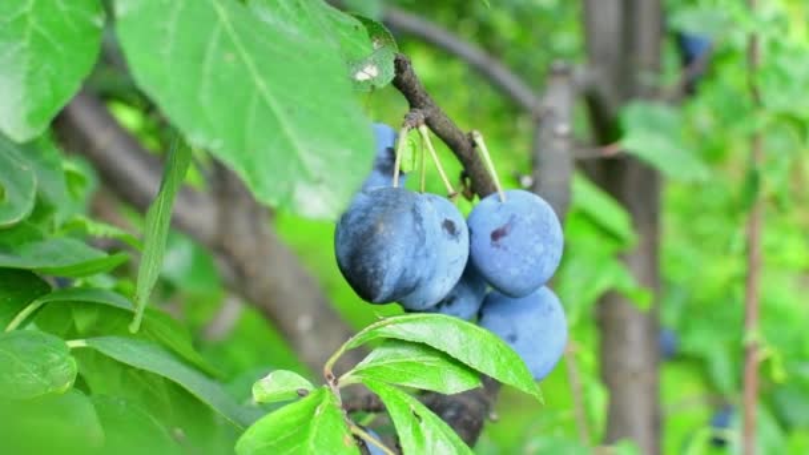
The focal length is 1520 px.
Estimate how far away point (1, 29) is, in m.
0.387
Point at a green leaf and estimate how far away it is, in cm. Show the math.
Pixel: (149, 327)
Edges: (55, 290), (218, 373)
Span in the image = √((218 - 55)² + (373 - 290)²) = 183 px
Physical span ≈ 6.2 cm
Depth = focal length × physical span / span in the image = 1520 × 6.2 / 183 = 51.5 cm
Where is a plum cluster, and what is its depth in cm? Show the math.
Pixel: (458, 257)
Edges: (349, 206), (564, 315)
Span in the image = √((564 - 349)² + (315 - 206)²) = 241 px
Physical span ≈ 8.3 cm
Depth = focal length × physical span / span in the image = 1520 × 8.3 / 241 = 52.3 cm
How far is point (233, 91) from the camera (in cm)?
37.7
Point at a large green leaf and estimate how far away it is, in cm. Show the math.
Pixel: (455, 345)
Edges: (363, 329), (538, 387)
Span in the image = √((538 - 363)² + (387 - 329)²) = 184 px
Physical span ≈ 5.6 cm
Depth = focal length × physical span / span in the image = 1520 × 5.6 / 184 = 46.3 cm
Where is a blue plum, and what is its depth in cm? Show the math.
Pixel: (382, 244)
Edges: (375, 302), (389, 188)
Span in the image = √((389 - 375)² + (302 - 188)²) = 115 px
Physical span ≈ 3.7 cm
Depth = focal length × physical span / span in the image = 1520 × 3.7 / 115 = 48.9 cm
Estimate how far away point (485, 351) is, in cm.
46.1
